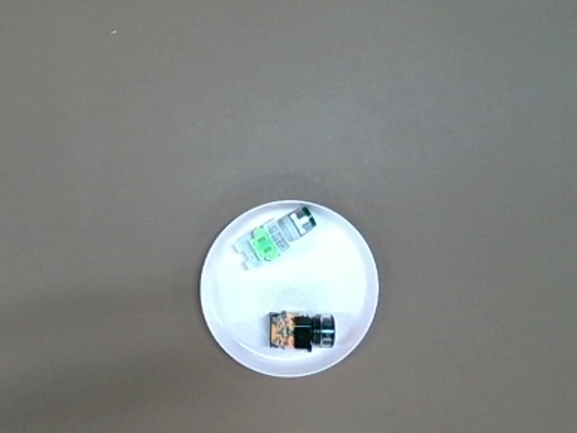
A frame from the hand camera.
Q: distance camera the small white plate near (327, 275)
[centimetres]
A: 61.2
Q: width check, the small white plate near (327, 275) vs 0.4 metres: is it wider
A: No
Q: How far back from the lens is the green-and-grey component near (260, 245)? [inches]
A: 22.8
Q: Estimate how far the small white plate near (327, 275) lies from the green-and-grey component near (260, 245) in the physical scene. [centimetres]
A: 8.6
